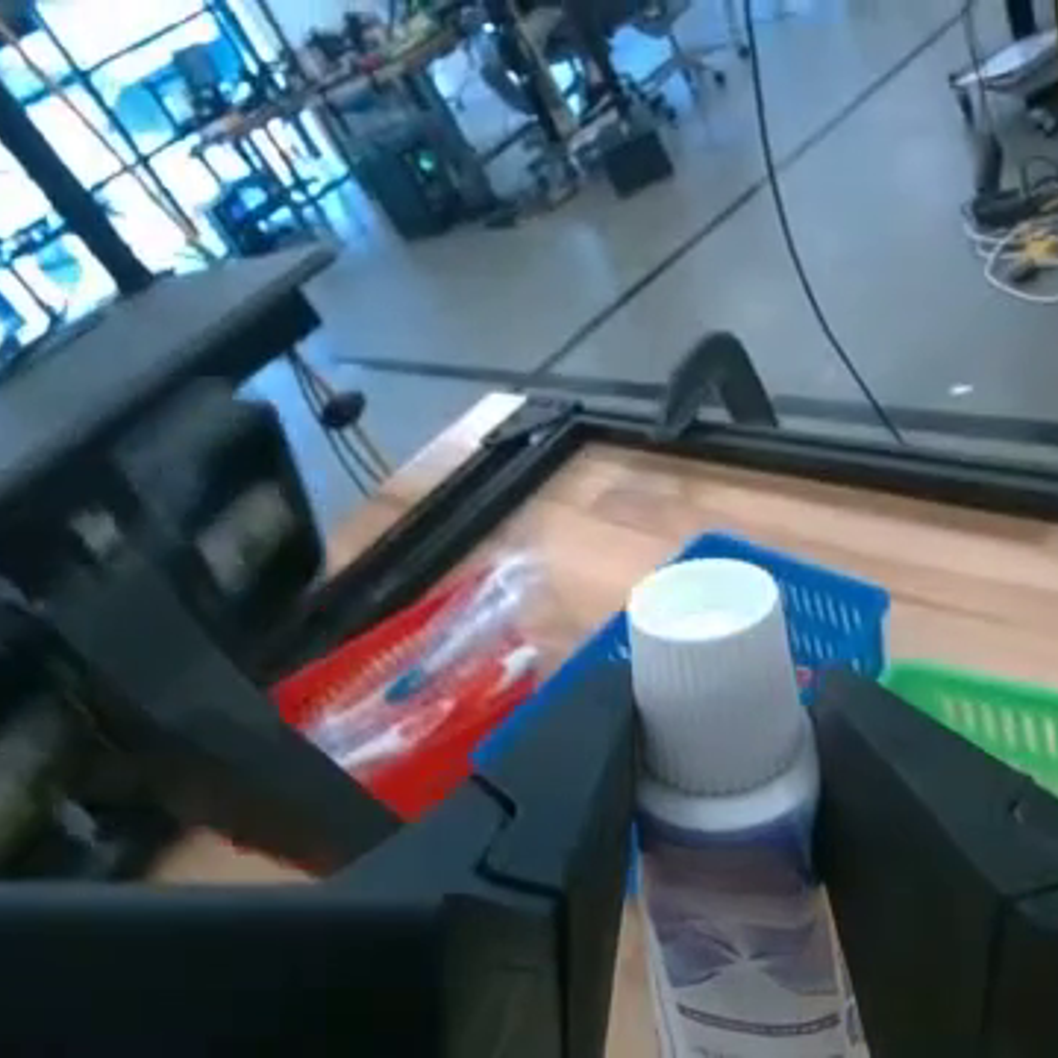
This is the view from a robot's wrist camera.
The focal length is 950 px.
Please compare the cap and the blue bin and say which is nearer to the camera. The cap
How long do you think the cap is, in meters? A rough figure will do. Approx. 0.02 metres
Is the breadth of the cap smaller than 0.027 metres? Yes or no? Yes
